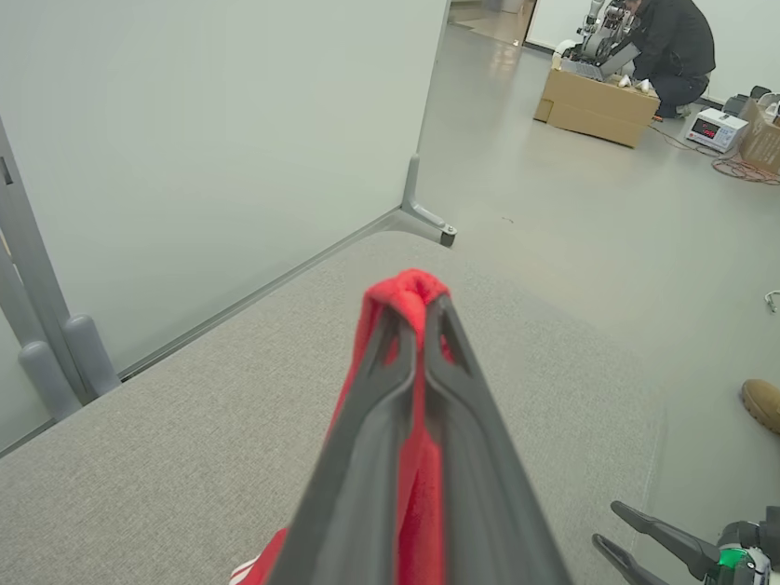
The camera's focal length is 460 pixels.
- can see the pale partition panel: yep
- the person at [671, 36] range from camera: 2.9 metres
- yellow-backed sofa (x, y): yellow-backed sofa not visible
- the cardboard box at [595, 106] distance from viewpoint: 2.5 metres
